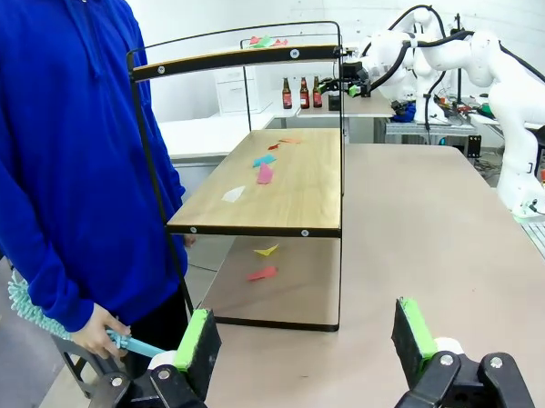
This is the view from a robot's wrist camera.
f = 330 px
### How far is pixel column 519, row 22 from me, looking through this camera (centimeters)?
Roughly 231.1 centimeters.

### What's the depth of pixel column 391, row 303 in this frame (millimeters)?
Roughly 440 millimeters.

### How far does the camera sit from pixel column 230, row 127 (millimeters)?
Roughly 1482 millimeters.

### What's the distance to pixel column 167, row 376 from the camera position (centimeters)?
Roughly 9.1 centimeters.

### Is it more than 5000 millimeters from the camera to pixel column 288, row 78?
No.

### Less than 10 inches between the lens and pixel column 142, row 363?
No.

